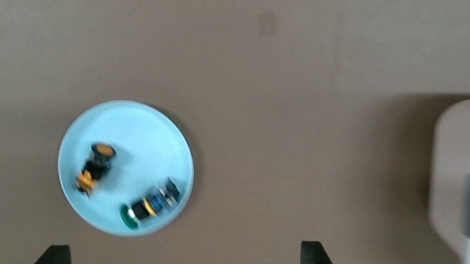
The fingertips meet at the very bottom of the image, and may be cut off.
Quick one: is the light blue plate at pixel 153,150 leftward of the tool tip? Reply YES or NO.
YES
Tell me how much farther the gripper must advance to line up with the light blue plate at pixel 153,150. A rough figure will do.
Something like 37 cm.
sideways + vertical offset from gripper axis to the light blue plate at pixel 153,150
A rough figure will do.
Shift 7 cm left and 3 cm down.
